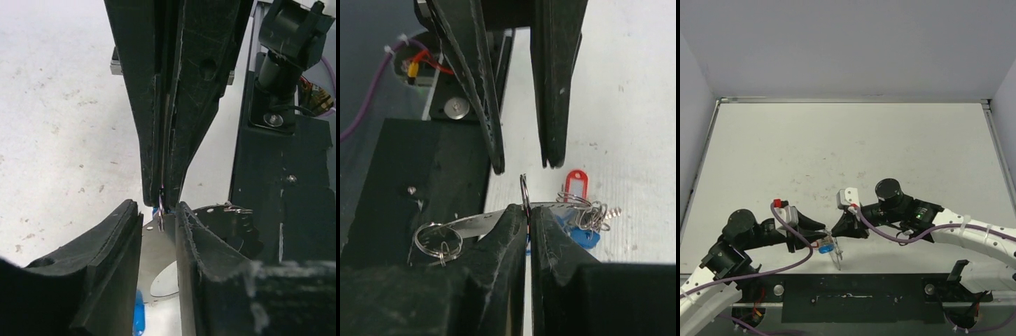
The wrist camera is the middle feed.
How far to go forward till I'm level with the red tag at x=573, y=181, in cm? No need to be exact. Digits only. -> 13
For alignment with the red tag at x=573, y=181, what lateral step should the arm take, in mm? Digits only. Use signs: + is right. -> +44
